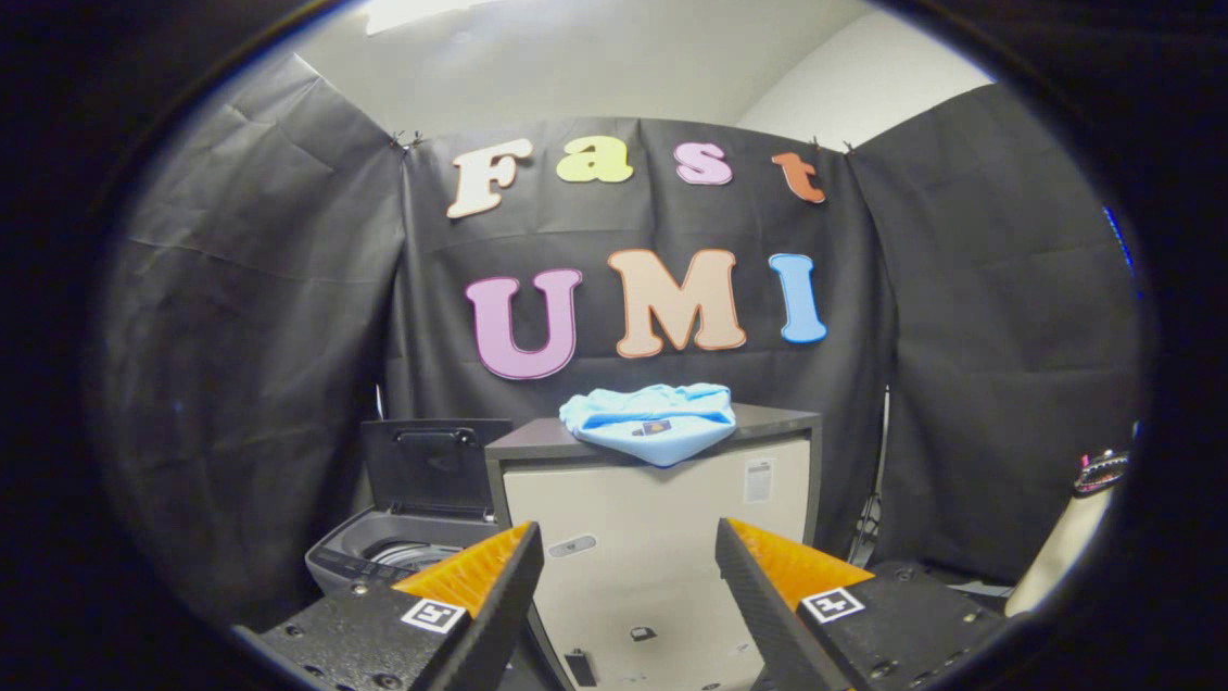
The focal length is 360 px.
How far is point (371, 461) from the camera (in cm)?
57.8
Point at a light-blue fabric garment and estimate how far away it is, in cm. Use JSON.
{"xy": [659, 423], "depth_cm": 34.8}
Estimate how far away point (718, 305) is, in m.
0.85
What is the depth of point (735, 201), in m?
0.87
